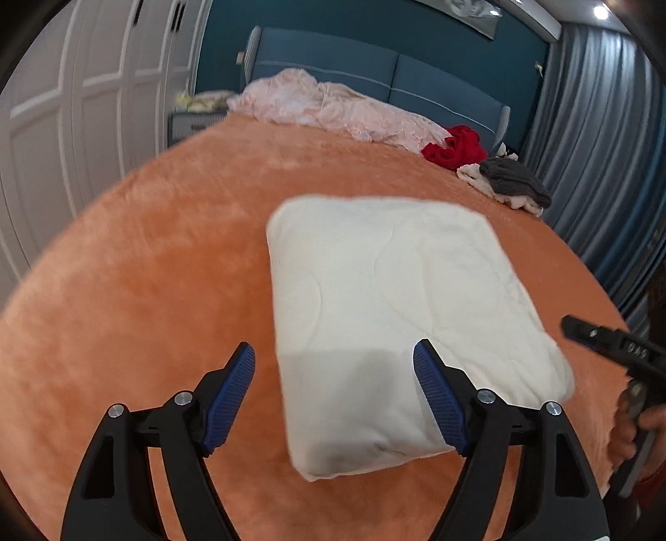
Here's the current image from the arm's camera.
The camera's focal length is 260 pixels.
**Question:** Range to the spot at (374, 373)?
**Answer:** 14.0 centimeters

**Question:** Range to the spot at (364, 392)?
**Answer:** 13.3 centimeters

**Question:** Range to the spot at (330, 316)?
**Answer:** 16.9 centimeters

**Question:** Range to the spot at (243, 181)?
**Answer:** 47.5 centimeters

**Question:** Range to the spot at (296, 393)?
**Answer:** 14.2 centimeters

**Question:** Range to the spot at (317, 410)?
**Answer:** 13.1 centimeters

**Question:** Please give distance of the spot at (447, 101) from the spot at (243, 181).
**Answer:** 167.0 centimeters

